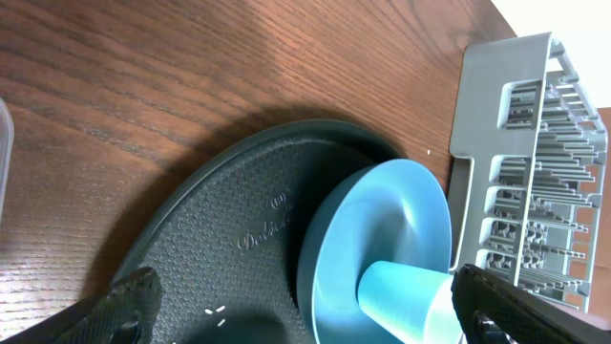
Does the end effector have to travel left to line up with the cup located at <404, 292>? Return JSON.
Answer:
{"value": false}
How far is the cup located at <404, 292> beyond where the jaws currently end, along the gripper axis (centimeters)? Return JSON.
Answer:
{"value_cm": 12.7}
